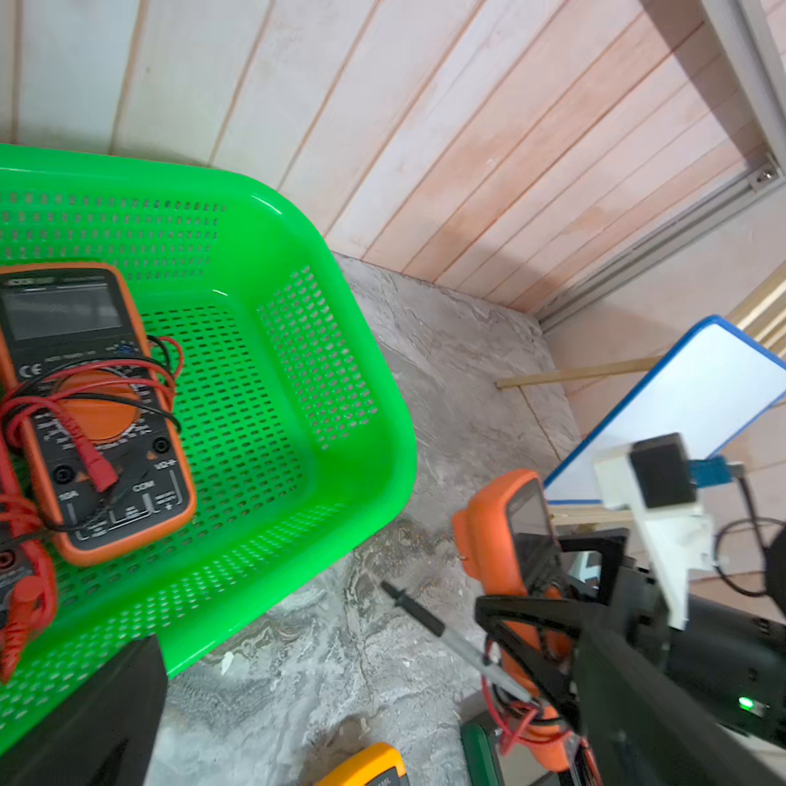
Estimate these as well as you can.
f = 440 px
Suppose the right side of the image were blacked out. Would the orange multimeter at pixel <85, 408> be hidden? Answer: No
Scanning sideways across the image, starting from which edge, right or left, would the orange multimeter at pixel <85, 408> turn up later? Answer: Right
